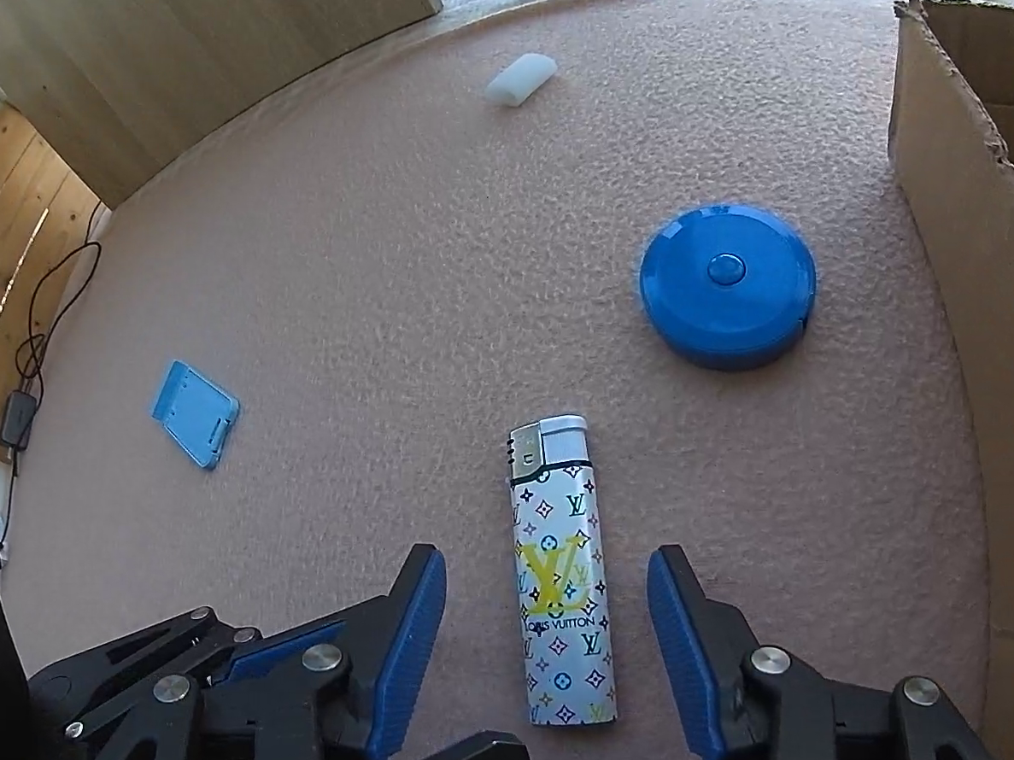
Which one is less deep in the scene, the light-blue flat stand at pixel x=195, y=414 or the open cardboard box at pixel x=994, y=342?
the open cardboard box
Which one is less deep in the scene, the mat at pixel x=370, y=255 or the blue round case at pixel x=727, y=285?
the blue round case
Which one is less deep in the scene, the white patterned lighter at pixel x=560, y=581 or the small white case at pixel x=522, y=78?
the white patterned lighter
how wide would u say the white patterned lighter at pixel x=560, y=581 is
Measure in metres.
0.023 metres
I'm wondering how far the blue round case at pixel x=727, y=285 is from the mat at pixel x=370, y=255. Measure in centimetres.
15.0 centimetres
